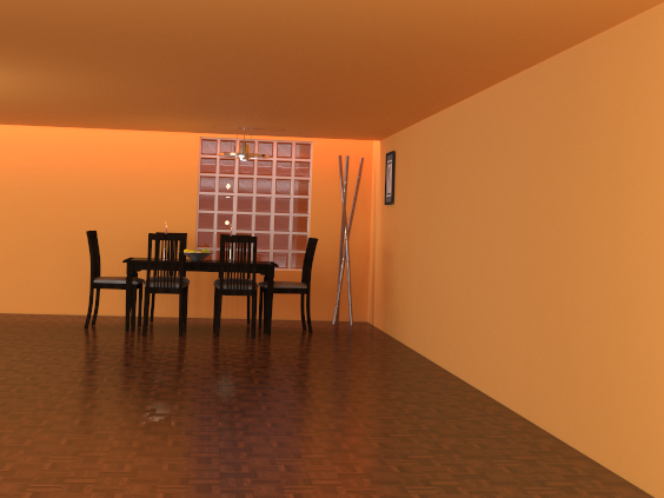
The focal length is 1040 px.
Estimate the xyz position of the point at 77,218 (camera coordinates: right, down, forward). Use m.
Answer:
(-2.39, -0.29, 9.78)

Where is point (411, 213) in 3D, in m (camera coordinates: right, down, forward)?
(0.61, -0.28, 8.08)

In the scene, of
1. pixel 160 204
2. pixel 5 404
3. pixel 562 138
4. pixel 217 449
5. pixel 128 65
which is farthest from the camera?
pixel 160 204

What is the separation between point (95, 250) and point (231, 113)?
1.96m

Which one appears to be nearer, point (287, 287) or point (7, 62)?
point (7, 62)

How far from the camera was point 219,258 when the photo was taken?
9415 mm

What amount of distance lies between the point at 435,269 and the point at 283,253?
121 inches

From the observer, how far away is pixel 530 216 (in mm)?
5091

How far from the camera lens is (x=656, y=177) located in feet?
12.0

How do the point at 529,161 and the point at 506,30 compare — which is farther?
the point at 529,161

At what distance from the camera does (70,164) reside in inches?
384

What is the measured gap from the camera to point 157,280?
830 centimetres

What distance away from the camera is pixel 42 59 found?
17.7ft

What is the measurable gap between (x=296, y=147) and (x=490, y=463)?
6264 millimetres

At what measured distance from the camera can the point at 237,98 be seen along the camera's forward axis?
678cm

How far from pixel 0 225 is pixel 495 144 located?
5621 mm

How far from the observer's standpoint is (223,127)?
888 centimetres

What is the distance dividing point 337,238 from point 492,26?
6022 mm

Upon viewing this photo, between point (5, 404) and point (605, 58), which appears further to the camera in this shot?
point (5, 404)

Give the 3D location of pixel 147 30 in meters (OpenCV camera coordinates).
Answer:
(-0.80, -0.95, 4.46)

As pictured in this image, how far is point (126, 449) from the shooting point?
4130 millimetres

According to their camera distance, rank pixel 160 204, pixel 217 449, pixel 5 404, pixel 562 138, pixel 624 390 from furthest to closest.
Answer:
pixel 160 204
pixel 5 404
pixel 562 138
pixel 217 449
pixel 624 390

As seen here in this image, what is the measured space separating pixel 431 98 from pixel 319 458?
302cm
